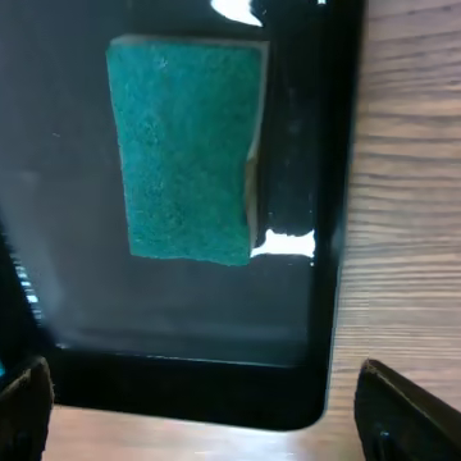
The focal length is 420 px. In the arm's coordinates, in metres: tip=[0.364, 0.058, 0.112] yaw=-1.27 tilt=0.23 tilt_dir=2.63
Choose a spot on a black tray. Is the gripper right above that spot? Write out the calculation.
Black tray: at (188, 339)
Going straight down, the gripper lands at: (239, 195)
Gap right in the image ≈ -0.028 m
Gap up in the image ≈ -0.120 m
Image right, in the arm's axes = (cos(yaw), sin(yaw)) = (cos(-1.27), sin(-1.27)) = (0.296, -0.955)
Image up, in the arm's axes = (-sin(yaw), cos(yaw)) = (0.955, 0.296)
Move = gap right × image right + gap up × image up = -0.028 × (0.296, -0.955) + (-0.120) × (0.955, 0.296) = (-0.123, -0.009) m
Target = tip + move = (0.364, 0.058) + (-0.123, -0.009) = (0.241, 0.049) m
Length of the move = √((-0.123)² + (-0.009)²) = 0.123 m
Lined up (within 0.02 m)? 0.123 ≥ 0.02, so no
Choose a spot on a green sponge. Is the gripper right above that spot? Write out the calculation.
Green sponge: at (186, 83)
Going straight down, the gripper lands at: (239, 195)
Gap right in the image ≈ -0.020 m
Gap up in the image ≈ 0.043 m
Image right, in the arm's axes = (cos(yaw), sin(yaw)) = (cos(-1.27), sin(-1.27)) = (0.296, -0.955)
Image up, in the arm's axes = (-sin(yaw), cos(yaw)) = (0.955, 0.296)
Move = gap right × image right + gap up × image up = -0.020 × (0.296, -0.955) + 0.043 × (0.955, 0.296) = (0.035, 0.032) m
Target = tip + move = (0.364, 0.058) + (0.035, 0.032) = (0.399, 0.090) m
Length of the move = √(0.035² + 0.032²) = 0.047 m
Lined up (within 0.02 m)? 0.047 ≥ 0.02, so no
